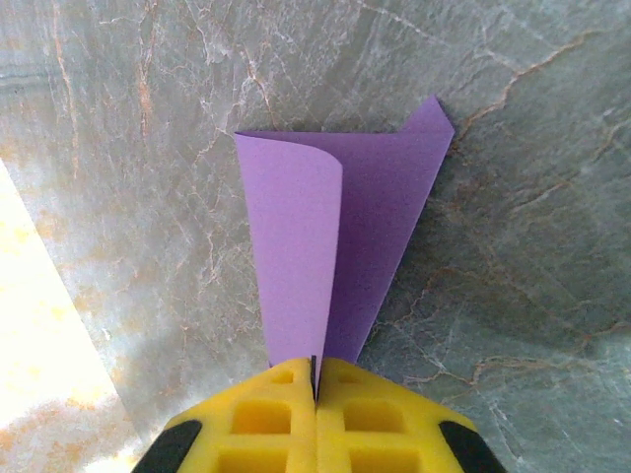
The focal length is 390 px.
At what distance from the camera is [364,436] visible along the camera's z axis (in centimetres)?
6.0

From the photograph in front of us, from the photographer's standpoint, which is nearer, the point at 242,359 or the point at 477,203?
the point at 477,203

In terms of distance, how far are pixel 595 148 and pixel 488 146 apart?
19mm

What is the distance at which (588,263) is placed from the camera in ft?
0.244

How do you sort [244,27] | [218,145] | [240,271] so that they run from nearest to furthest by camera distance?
[244,27], [218,145], [240,271]

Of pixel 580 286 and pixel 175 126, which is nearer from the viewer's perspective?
pixel 580 286

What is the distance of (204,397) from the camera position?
11.08 inches

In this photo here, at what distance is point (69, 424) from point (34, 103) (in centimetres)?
51.7

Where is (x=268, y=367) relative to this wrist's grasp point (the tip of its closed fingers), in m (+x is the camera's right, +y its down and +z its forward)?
(-0.025, 0.030, 0.095)

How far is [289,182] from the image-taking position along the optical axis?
0.115 metres

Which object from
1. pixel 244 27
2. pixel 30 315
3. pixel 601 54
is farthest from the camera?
pixel 30 315

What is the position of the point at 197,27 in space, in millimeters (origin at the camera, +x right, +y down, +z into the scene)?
(-42, -72, 133)

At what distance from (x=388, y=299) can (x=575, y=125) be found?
6.6cm

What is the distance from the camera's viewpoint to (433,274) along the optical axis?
10.0 cm

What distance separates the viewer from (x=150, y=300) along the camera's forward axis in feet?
0.949

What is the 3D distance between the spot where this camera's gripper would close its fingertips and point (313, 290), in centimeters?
3.2

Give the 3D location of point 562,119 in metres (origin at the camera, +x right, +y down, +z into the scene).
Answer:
(0.044, -0.020, 0.069)

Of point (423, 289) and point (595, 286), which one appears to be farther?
point (423, 289)

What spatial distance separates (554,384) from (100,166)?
11.04 inches

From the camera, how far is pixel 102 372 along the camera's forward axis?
637 mm

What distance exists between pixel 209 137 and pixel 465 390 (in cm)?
12.6

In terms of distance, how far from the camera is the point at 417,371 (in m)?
0.117

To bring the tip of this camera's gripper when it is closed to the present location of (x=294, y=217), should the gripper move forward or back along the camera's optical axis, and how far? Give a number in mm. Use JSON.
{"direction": "forward", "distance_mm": 24}

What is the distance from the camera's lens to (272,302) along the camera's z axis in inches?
5.65

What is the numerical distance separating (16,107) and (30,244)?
13.12 inches

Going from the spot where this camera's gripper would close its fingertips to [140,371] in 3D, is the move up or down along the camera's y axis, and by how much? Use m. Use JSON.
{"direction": "down", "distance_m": 0.112}

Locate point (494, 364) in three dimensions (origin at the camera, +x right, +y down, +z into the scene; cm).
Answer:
(4.4, 3.3, 9.7)
